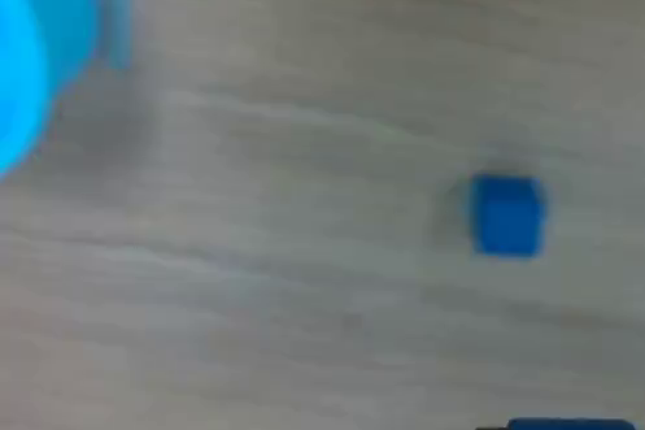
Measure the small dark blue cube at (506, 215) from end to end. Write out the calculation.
Physical size ≈ 3.0 cm
Edges: (471, 215), (545, 215)
Apparent size = 545 − 471 = 74 px
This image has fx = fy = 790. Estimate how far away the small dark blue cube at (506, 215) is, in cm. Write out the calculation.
Depth = focal length × physical size ÷ apparent size = 790 × 3.0 ÷ 74 = 32.0 cm
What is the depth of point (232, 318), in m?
0.37
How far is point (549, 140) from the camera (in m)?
0.33
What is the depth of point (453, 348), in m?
0.38
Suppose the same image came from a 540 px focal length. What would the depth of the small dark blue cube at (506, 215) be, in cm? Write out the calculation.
Depth = focal length × physical size ÷ apparent size = 540 × 3.0 ÷ 74 = 21.9 cm
